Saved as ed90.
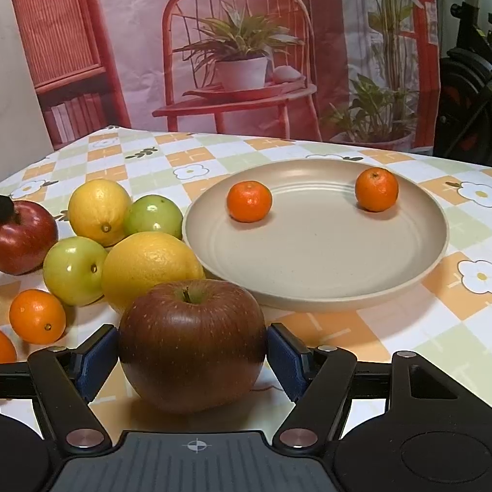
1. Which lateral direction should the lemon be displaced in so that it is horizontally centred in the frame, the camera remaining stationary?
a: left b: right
b
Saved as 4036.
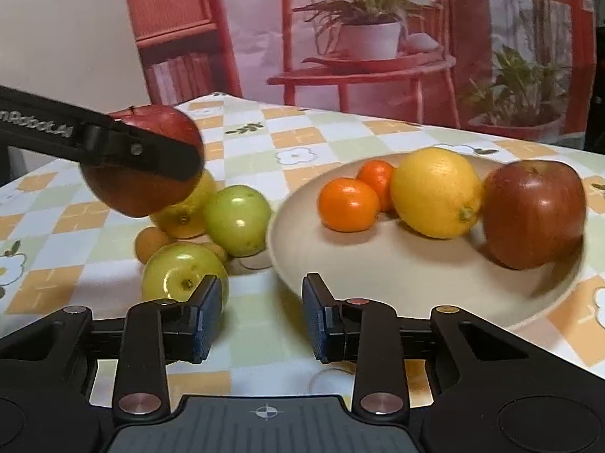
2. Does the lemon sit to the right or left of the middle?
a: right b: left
a
